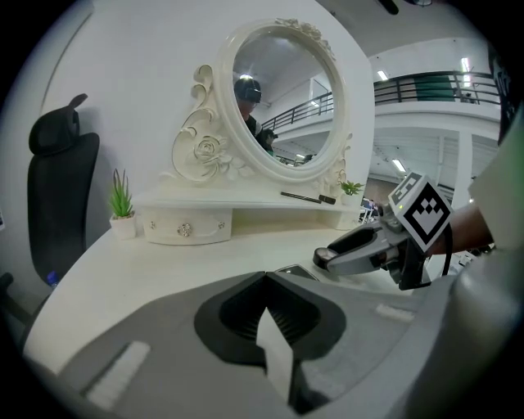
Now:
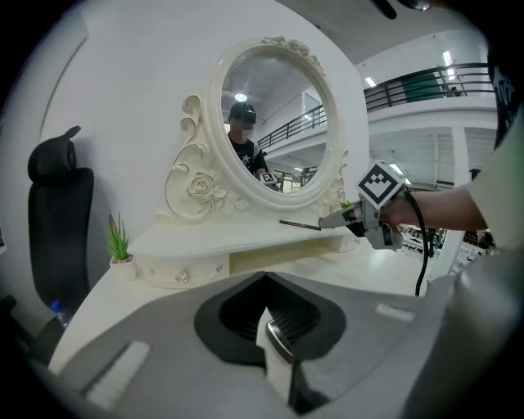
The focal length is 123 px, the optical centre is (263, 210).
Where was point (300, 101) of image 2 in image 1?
[308, 87]
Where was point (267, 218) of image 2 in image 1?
[269, 189]
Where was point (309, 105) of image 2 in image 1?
[317, 91]
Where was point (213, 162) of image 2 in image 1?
[220, 128]
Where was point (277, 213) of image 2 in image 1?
[279, 184]
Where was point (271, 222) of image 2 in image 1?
[273, 192]
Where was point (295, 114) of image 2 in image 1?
[301, 99]
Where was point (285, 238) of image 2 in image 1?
[286, 203]
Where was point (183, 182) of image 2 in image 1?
[190, 145]
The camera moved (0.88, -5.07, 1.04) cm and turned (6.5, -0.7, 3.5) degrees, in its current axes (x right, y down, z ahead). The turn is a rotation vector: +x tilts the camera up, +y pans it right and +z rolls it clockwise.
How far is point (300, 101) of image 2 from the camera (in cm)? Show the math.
Same point in image 1: (308, 87)
Lens distortion: too large to triangulate
Estimated depth ≈ 352.9 cm
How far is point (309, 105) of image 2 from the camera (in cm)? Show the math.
Same point in image 1: (317, 91)
Lens distortion: too large to triangulate
Estimated depth ≈ 338.1 cm
